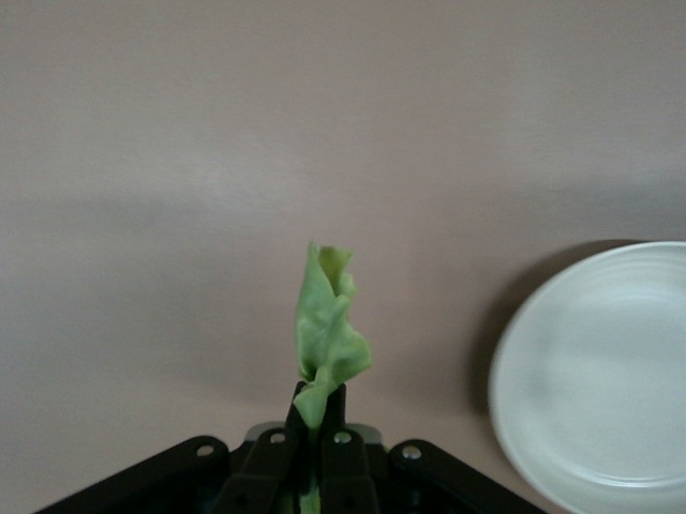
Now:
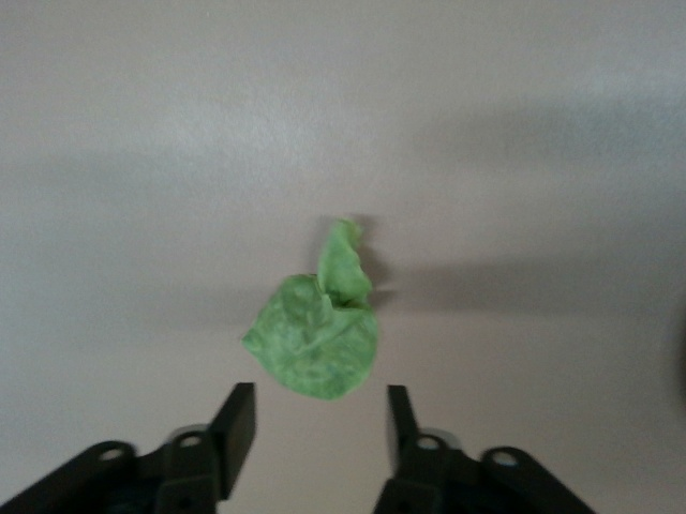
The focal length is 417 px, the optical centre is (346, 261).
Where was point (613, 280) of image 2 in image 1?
[412, 307]
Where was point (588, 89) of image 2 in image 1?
[382, 149]
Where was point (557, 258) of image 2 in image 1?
[366, 286]
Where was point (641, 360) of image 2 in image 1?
[440, 380]
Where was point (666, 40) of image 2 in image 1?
[434, 117]
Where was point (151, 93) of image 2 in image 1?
[47, 129]
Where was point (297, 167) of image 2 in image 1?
[159, 197]
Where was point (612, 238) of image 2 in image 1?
[408, 271]
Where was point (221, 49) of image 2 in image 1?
[104, 99]
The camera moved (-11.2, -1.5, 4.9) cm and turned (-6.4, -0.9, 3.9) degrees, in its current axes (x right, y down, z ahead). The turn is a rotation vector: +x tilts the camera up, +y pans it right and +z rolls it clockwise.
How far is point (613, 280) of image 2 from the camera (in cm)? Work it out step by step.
Same point in image 1: (412, 307)
Lens distortion: small
With the camera's turn undone = (412, 307) rotated by (6.4, 0.9, -3.9) degrees = (420, 256)
Disparity in x = 420 - 613 = -193 px
Pixels from centre = 420 - 346 = 74 px
Depth = (focal length · move right - pixels from centre · move ahead) / disparity = (417 · (-11.2) - 74 · 4.9) / (-193) = (-4670.4 - 362.6) / (-193) = -5033 / (-193) = 26.1 cm
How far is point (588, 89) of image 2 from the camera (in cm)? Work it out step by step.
Same point in image 1: (382, 149)
Lens distortion: small
With the camera's turn undone = (382, 149) rotated by (6.4, 0.9, -3.9) degrees = (380, 95)
Disparity in x = 380 - 588 = -208 px
Pixels from centre = 380 - 346 = 34 px
Depth = (focal length · move right - pixels from centre · move ahead) / disparity = (417 · (-11.2) - 34 · 4.9) / (-208) = (-4670.4 - 166.6) / (-208) = -4837 / (-208) = 23.3 cm
